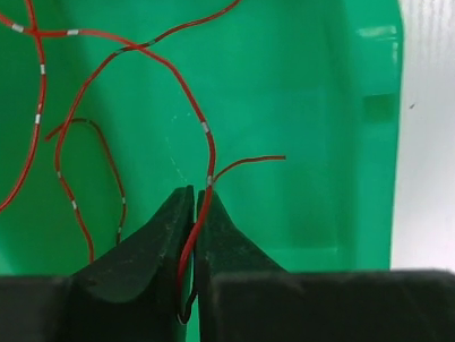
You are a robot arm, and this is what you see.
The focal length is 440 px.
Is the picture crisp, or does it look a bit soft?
It looks a bit soft, with fine details slightly blurred.
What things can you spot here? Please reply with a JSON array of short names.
["red cables with white marks", "green bin", "black gripper fingers", "white surface"]
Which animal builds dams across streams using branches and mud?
The beaver
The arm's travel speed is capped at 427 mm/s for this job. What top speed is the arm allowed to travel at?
427 mm/s
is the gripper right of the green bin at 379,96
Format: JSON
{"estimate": false}
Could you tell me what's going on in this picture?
A dark two-fingered gripper is holding or touching a thin red cable above a green bin, with more red cable lying around inside it.
